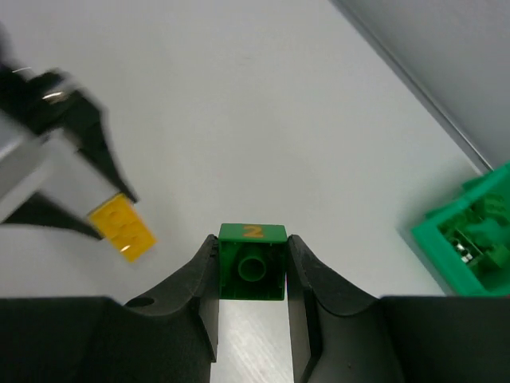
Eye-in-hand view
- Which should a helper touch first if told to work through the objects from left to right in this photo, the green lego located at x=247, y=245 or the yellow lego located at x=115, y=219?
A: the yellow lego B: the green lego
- A: the yellow lego
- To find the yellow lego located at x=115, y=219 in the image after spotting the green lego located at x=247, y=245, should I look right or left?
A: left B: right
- A: left
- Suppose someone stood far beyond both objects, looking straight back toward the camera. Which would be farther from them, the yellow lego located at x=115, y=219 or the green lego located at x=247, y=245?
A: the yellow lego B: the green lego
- B: the green lego
